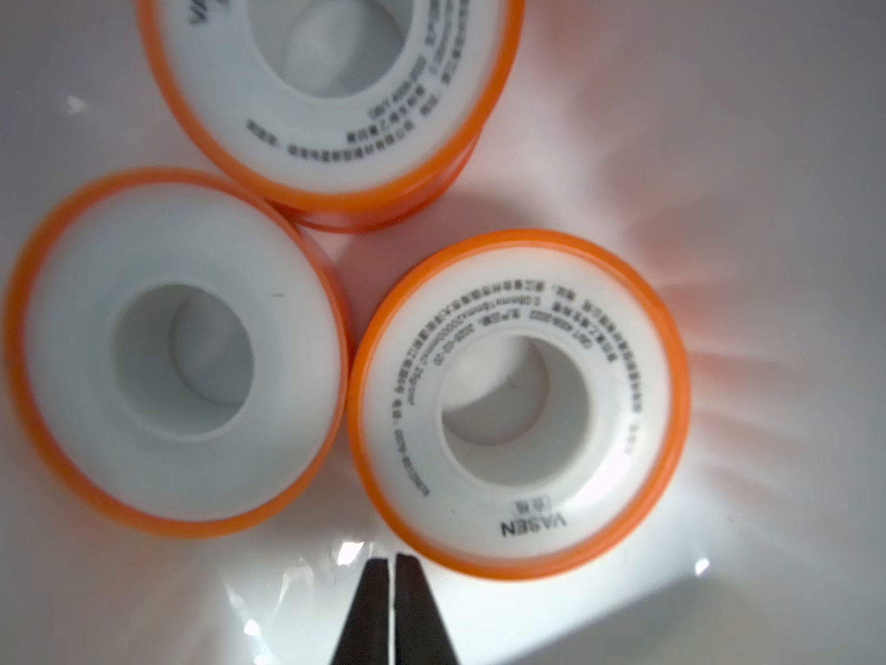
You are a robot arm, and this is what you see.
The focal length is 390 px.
> If a robot asked for the leftmost of the white-faced orange spool at pixel [184, 434] and the orange-and-white spool at pixel [331, 78] picked the white-faced orange spool at pixel [184, 434], did it make a mistake?
no
> If you stood facing the lens, would the orange-and-white spool at pixel [331, 78] be on your right compared to the white-faced orange spool at pixel [184, 434]?
no
